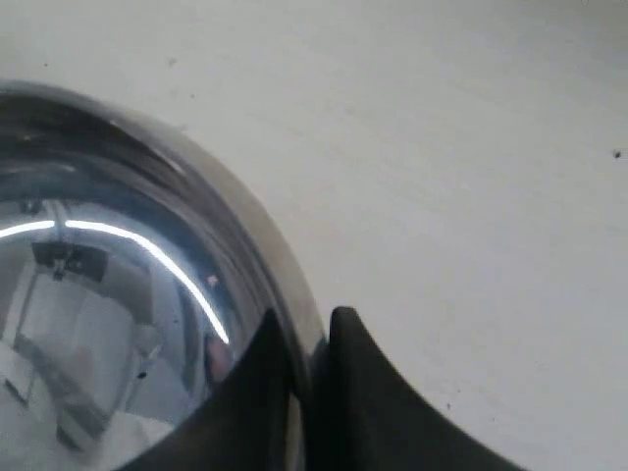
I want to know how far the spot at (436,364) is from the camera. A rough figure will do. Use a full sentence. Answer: By my estimate, the spot at (436,364) is 17 centimetres from the camera.
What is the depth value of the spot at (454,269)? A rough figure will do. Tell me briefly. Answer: The depth of the spot at (454,269) is 17 centimetres.
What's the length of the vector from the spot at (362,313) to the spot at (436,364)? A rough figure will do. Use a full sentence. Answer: The real-world distance between the spot at (362,313) and the spot at (436,364) is approximately 3 centimetres.
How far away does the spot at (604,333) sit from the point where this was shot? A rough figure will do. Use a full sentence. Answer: The distance between the lens and the spot at (604,333) is 15 centimetres.
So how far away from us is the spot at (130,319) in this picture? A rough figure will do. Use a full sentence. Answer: The distance from the camera to the spot at (130,319) is 15 centimetres.
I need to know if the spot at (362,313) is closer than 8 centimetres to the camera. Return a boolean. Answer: False
